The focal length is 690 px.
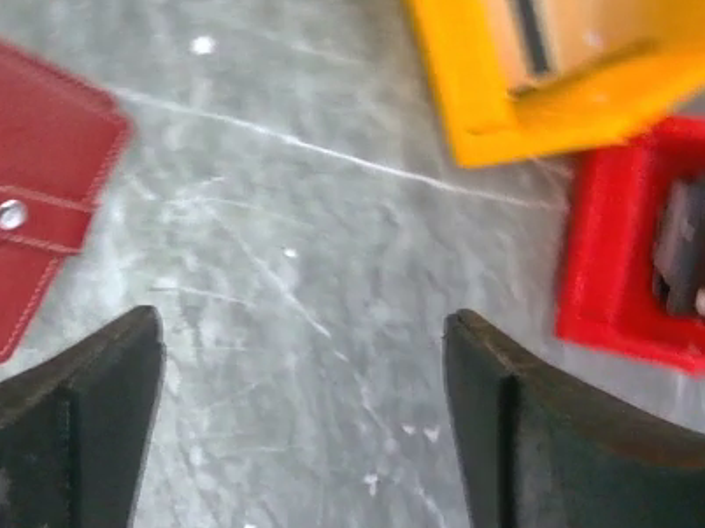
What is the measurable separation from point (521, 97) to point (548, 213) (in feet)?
0.233

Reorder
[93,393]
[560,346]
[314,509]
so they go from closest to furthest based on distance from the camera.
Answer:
[93,393], [314,509], [560,346]

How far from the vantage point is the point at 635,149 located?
0.339 metres

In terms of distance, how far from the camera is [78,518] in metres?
0.086

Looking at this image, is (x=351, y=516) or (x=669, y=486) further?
(x=351, y=516)

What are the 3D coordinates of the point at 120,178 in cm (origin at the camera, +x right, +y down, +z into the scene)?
(-9.4, -3.5, 27.4)

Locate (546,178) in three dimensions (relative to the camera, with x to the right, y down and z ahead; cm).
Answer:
(10.4, -4.6, 37.3)

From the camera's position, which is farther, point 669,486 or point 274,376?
point 274,376

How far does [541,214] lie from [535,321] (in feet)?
0.198

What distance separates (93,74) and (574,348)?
0.298 meters

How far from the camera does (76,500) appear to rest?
0.085 meters

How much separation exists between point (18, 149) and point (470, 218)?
215 mm

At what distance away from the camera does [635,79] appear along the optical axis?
32.0 centimetres

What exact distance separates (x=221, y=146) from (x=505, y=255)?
0.166m

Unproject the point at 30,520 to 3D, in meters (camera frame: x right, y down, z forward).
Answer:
(-0.035, 0.028, 0.074)

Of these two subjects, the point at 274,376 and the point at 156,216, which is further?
the point at 274,376

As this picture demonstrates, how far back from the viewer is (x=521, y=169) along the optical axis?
366 millimetres

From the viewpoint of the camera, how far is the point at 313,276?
1.055 ft

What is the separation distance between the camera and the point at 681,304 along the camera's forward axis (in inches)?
16.07

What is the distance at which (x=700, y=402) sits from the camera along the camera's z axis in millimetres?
469

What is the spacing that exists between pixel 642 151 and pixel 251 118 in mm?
190

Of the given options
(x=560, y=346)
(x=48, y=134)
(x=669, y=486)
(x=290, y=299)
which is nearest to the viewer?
(x=669, y=486)

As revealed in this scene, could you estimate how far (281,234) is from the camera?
31.0 cm
